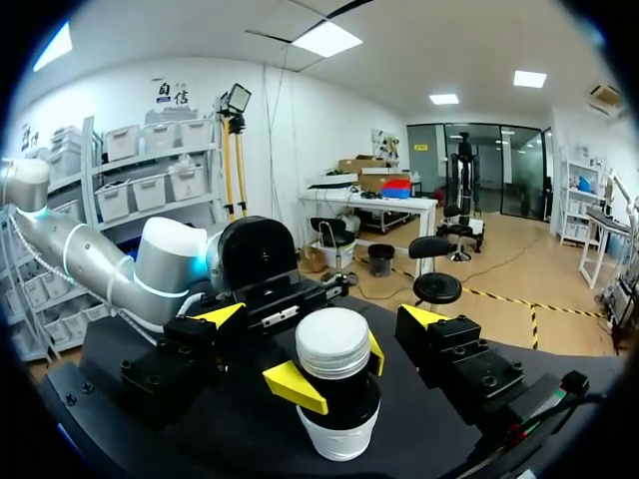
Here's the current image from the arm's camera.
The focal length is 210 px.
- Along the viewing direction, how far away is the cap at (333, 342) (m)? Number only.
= 0.096
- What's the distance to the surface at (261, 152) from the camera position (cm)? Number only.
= 224.2
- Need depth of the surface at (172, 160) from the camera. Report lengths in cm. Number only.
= 140.1
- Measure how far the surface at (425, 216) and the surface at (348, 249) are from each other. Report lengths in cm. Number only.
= 92.3
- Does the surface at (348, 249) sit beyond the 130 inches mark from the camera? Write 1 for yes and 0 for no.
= 0
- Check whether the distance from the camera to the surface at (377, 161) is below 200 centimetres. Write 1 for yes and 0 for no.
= 0
